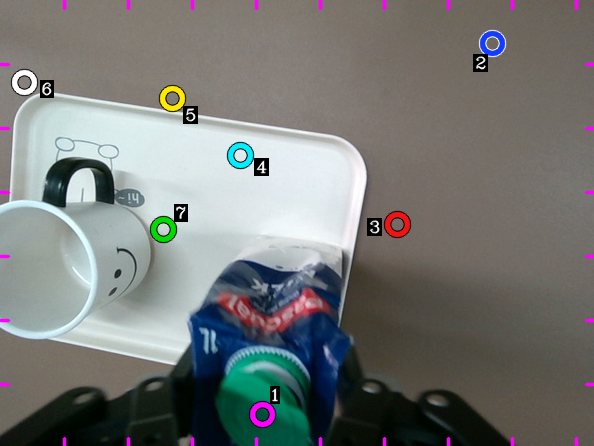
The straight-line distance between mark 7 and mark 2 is 31.3 cm.
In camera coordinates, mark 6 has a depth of 31.3 cm.
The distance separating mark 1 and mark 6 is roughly 35.7 cm.
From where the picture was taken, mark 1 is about 11.3 cm away.
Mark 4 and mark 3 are 14.5 cm apart.
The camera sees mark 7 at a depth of 31.8 cm.
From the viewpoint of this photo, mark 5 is 30.6 cm away.
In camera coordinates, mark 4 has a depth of 30.5 cm.
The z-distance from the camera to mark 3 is 30.4 cm.
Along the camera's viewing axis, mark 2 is 28.2 cm out.
